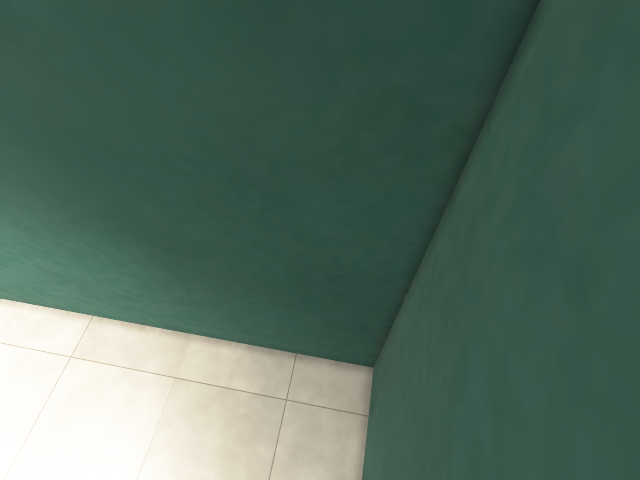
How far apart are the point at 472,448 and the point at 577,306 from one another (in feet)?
0.73

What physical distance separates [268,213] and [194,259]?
1.231 ft

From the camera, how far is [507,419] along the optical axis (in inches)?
12.62

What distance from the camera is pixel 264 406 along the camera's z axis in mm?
1564

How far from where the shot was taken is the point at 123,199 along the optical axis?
86.5 centimetres

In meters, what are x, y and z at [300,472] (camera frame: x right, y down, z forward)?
(-0.075, 0.898, 1.435)

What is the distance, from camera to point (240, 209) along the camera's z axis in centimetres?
81.1

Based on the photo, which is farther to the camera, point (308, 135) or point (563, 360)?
point (308, 135)

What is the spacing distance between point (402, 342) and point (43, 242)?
1124mm

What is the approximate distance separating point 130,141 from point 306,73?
1.258ft

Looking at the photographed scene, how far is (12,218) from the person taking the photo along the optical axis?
1.06 metres

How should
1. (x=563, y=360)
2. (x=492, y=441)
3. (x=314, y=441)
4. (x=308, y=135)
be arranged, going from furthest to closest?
(x=314, y=441) > (x=308, y=135) > (x=492, y=441) > (x=563, y=360)

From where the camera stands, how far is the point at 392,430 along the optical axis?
2.952 ft

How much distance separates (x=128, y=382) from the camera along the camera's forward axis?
1.62 meters

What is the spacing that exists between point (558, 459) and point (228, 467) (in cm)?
150.3

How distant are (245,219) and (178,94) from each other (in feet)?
1.05

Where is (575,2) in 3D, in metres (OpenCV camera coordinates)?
(0.215, -0.200, 0.313)

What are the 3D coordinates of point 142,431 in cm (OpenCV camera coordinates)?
(-72.4, 78.1, 151.5)

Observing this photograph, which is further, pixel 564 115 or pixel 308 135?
pixel 308 135

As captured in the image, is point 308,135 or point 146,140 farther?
point 146,140

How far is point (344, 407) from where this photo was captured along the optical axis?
156.0cm

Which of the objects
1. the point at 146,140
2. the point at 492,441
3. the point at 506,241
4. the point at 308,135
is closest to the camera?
the point at 492,441

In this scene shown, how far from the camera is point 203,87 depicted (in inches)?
22.04
